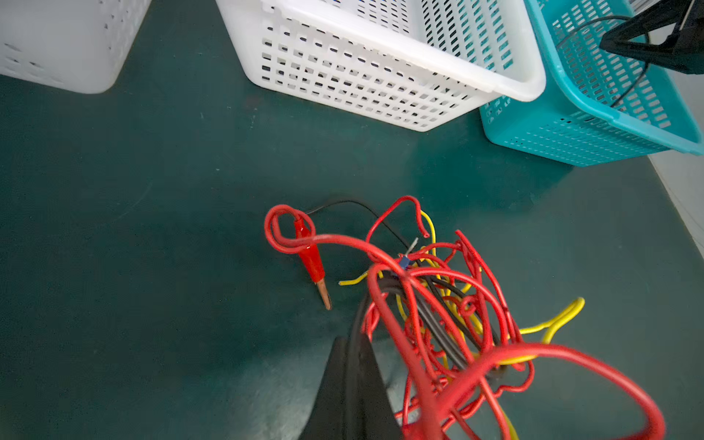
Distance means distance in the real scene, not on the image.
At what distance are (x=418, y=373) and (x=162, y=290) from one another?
15.8 cm

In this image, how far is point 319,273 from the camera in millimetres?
183

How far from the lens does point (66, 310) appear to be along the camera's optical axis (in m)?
0.135

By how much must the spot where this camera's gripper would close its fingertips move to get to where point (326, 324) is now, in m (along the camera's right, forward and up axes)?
(-0.015, 0.085, -0.025)

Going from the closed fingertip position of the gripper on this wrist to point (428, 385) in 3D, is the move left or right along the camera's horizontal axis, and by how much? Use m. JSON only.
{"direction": "right", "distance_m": 0.022}

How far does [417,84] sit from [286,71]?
0.101 meters

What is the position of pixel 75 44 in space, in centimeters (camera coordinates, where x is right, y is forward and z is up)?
(-14.4, 12.9, 8.3)

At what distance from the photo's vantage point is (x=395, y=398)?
7.07 inches

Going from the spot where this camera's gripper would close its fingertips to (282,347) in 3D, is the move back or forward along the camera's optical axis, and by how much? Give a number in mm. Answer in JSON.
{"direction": "forward", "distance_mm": 71}

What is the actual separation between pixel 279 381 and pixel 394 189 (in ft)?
0.562

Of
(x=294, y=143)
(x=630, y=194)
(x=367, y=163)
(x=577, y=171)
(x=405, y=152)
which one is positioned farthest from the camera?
(x=630, y=194)

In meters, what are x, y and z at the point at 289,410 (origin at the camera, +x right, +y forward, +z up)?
(-0.037, 0.156, -0.117)

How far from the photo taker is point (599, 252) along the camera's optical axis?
321mm

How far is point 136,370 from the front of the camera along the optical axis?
0.137 m

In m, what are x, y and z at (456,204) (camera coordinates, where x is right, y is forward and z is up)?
(0.115, 0.261, 0.008)

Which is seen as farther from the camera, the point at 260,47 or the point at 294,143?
the point at 294,143

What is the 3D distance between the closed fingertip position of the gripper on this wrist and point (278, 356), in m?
0.091

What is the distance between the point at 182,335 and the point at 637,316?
0.490 meters

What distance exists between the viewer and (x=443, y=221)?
0.810 feet

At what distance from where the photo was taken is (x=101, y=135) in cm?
16.7

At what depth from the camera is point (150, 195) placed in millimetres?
166

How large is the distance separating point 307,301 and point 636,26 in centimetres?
40.7

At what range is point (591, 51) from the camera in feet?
1.262

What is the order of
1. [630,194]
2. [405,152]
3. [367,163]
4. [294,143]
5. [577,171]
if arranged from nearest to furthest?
1. [294,143]
2. [367,163]
3. [405,152]
4. [577,171]
5. [630,194]

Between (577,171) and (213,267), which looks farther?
(577,171)

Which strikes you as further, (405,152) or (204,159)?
(405,152)

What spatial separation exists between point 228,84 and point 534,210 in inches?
14.07
